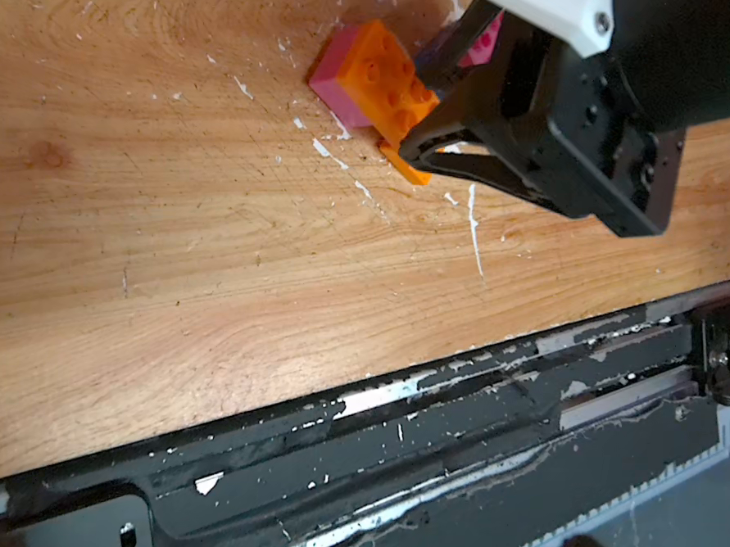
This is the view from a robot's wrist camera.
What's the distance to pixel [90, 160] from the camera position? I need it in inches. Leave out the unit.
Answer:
8.3
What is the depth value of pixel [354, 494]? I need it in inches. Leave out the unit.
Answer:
11.5
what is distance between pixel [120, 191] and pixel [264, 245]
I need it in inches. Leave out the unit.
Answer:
2.7
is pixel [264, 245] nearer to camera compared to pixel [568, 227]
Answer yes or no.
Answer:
yes
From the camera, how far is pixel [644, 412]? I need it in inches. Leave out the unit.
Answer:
16.6
